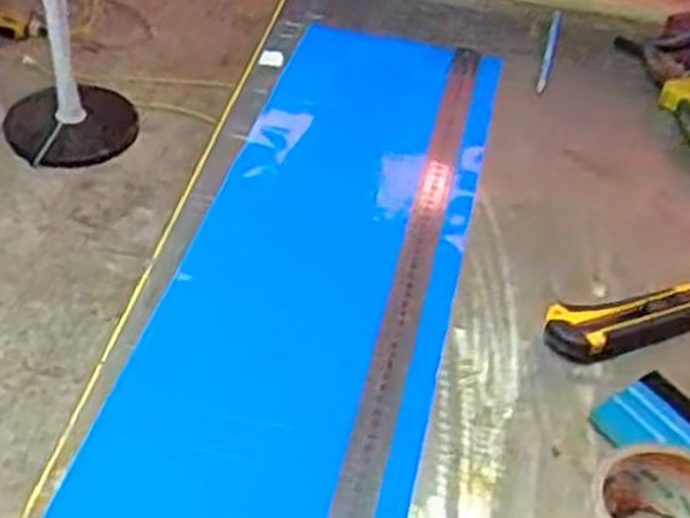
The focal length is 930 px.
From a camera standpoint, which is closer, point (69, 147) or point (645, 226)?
point (645, 226)

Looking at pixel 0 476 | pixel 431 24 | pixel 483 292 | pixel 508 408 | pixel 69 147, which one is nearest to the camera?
pixel 508 408

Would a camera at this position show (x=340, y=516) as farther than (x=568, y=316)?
No

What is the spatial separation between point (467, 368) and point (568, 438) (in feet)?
0.271

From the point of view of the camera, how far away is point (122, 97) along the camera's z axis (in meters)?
2.167

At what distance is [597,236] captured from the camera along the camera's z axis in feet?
2.388

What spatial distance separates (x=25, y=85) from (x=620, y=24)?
154.6 centimetres

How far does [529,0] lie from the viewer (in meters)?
0.988

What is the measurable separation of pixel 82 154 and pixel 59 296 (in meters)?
0.466

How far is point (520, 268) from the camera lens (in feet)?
2.297

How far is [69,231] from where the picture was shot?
1.822 m

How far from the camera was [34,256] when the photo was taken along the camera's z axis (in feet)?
5.769

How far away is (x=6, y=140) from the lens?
1.960m

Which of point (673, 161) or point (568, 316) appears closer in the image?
point (568, 316)

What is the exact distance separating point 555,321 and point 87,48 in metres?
1.877

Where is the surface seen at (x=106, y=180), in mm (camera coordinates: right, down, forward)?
(-476, -157, 1896)

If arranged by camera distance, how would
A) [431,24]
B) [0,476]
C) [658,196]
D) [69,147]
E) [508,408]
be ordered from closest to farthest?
1. [508,408]
2. [658,196]
3. [431,24]
4. [0,476]
5. [69,147]

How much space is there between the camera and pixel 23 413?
58.54 inches

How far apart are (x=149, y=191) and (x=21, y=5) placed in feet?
2.186

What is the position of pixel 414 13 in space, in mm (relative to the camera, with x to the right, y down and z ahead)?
(77, -272, 1030)

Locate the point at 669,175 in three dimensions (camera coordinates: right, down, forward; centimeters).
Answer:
(28.4, -7.3, 80.5)

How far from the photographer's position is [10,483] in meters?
1.411

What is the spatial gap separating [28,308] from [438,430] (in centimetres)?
120.5
